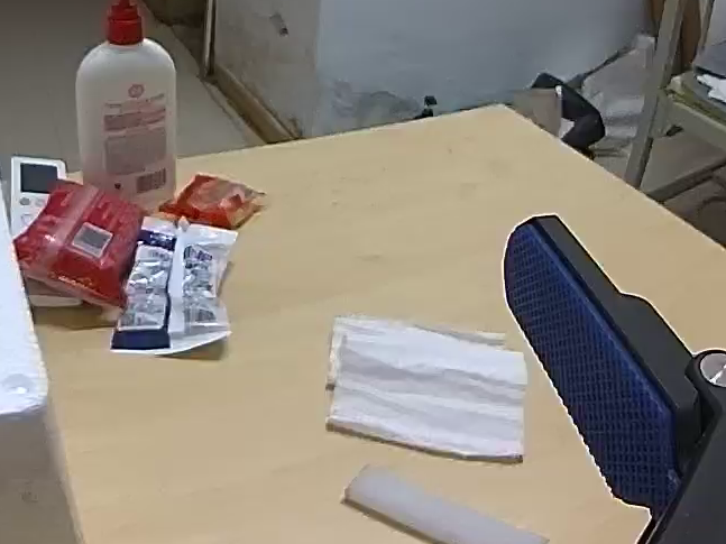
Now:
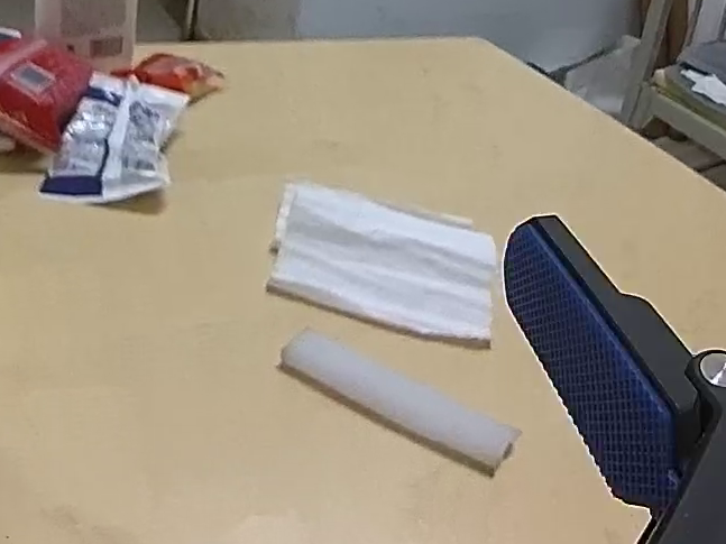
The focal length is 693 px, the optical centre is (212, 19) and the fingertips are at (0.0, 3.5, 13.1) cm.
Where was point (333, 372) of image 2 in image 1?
[390, 503]
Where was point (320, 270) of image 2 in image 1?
[372, 405]
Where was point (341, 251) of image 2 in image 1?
[390, 385]
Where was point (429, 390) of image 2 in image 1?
[472, 510]
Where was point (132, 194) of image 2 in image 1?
[198, 345]
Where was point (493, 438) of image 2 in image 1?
out of view
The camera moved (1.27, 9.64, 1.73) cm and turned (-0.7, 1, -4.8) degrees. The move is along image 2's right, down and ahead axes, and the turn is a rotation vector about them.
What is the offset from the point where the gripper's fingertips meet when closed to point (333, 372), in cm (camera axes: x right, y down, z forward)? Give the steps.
Match in image 1: (390, 503)
Lens distortion: too large to triangulate
Depth by eye ≈ 26.5 cm
Right of the camera ≈ 5.1 cm
Down from the camera ≈ 15.0 cm
Offset = (right, down, depth) − fingertips = (5.1, 15.0, 26.5) − (0.0, 3.5, 13.1) = (5.1, 11.5, 13.4) cm
Would closing now pinch that exact spot? no
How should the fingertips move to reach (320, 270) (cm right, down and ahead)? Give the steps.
Match in image 1: (372, 405)
Lens distortion: too large to triangulate
Depth by eye ≈ 33.5 cm
Right of the camera ≈ 5.5 cm
Down from the camera ≈ 12.8 cm
Offset = (right, down, depth) − fingertips = (5.5, 12.8, 33.5) − (0.0, 3.5, 13.1) = (5.5, 9.3, 20.4) cm
Would closing now pinch that exact spot? no
